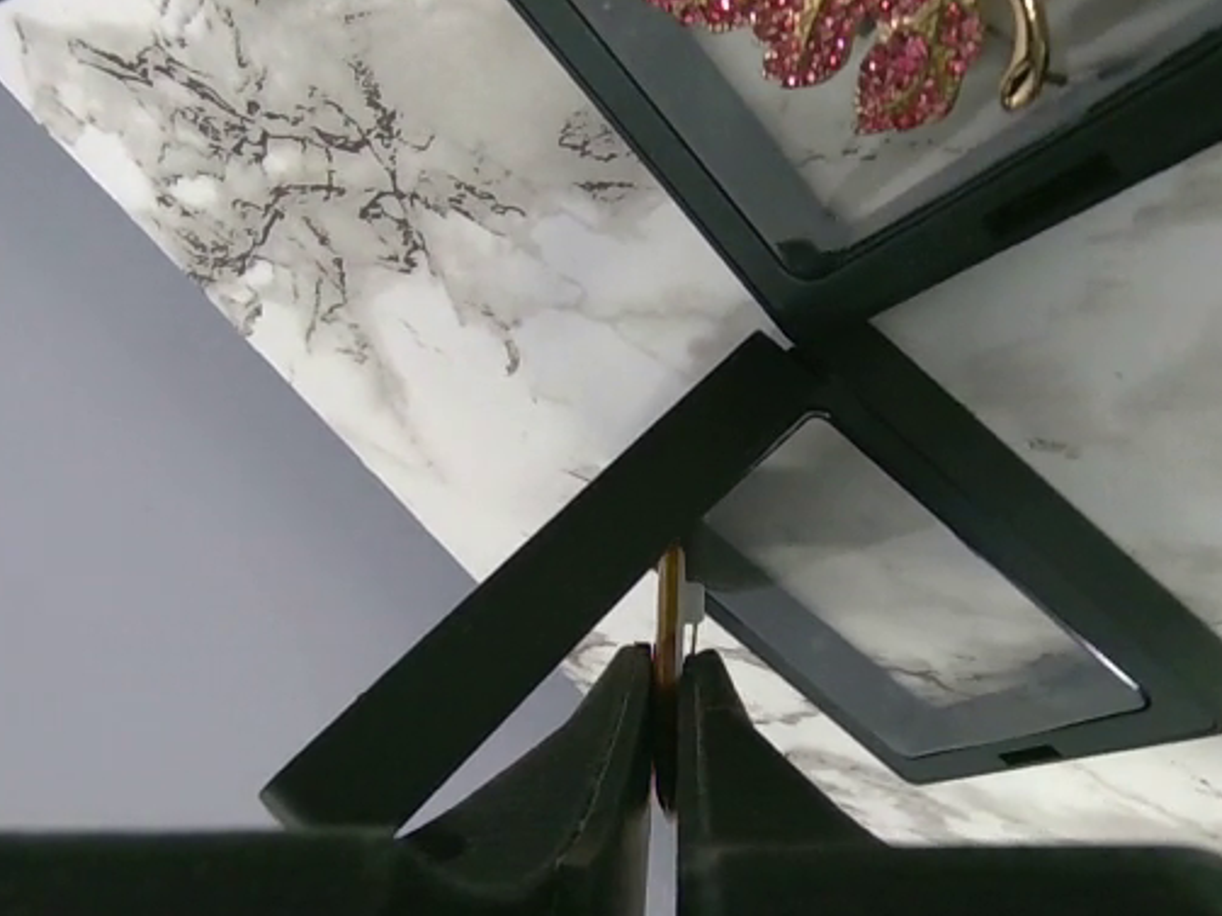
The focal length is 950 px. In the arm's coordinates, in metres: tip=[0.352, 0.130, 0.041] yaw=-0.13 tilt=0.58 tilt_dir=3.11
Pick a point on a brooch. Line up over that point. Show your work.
Brooch: at (805, 3)
Where the gripper would land: (749, 565)
Offset right in the picture ≈ 0.009 m
Offset up in the picture ≈ 0.097 m
Picture right, in the arm's axes = (cos(yaw), sin(yaw)) = (cos(-0.13), sin(-0.13)) = (0.992, -0.130)
Picture up, in the arm's axes = (-sin(yaw), cos(yaw)) = (0.130, 0.992)
Move = offset right × picture right + offset up × picture up = 0.009 × (0.992, -0.130) + 0.097 × (0.130, 0.992) = (0.022, 0.095) m
New position = tip + move = (0.352, 0.130) + (0.022, 0.095) = (0.374, 0.225) m
Distance to move = √(0.022² + 0.095²) = 0.098 m
Lined up before the move (within 0.02 m)? 0.098 ≥ 0.02, so no
